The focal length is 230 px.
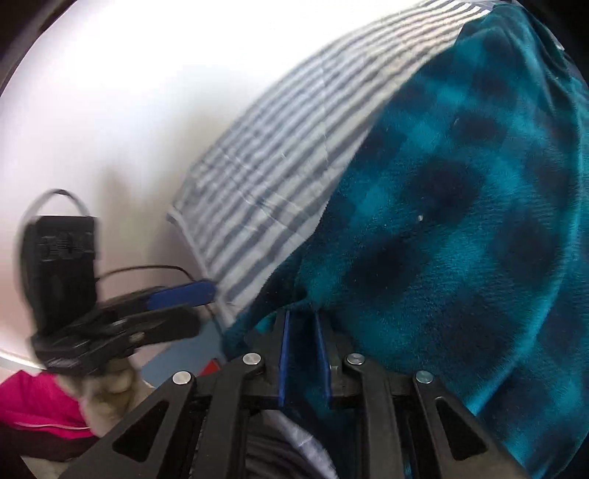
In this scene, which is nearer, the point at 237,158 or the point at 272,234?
the point at 272,234

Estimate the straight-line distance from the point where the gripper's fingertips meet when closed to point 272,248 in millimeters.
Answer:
44

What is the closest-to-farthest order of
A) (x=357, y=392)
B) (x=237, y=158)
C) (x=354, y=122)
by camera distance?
(x=357, y=392)
(x=354, y=122)
(x=237, y=158)

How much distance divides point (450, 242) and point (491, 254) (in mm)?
22

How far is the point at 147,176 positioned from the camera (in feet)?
0.73

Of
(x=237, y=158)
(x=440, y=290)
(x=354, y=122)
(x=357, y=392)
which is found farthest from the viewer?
(x=237, y=158)

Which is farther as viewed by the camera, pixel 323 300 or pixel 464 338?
pixel 323 300

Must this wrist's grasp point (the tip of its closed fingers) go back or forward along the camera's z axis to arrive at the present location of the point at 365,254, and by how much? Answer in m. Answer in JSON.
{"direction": "back", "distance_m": 0.026}

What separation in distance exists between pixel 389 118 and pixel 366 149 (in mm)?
28

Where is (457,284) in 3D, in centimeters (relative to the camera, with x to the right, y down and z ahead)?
(6.9, 1.3, 7.8)

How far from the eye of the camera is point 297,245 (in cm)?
13.2

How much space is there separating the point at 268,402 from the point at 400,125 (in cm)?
14.3

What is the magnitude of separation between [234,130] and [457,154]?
0.21 meters

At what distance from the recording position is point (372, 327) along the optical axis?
0.09 metres

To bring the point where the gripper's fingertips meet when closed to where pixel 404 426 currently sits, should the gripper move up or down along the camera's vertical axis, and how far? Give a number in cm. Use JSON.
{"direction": "down", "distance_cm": 2.0}

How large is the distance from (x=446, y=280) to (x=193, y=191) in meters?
0.23

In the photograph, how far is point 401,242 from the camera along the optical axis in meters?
0.10

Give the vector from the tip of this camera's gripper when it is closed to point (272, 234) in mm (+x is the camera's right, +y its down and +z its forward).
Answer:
(-15, -48, 16)

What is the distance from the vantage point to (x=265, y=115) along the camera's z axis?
19.6cm

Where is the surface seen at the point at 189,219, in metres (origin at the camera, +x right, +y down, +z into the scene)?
(-0.103, -0.033, 0.202)

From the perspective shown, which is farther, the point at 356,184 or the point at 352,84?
the point at 352,84

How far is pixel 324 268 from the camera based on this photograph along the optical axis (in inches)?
4.39

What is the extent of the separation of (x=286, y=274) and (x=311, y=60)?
0.823ft

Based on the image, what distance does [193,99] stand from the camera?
0.19 m

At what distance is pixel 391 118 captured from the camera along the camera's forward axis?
0.354 ft

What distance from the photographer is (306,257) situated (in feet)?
0.40

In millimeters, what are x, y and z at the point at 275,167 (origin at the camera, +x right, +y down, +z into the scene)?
(-15, -64, 162)
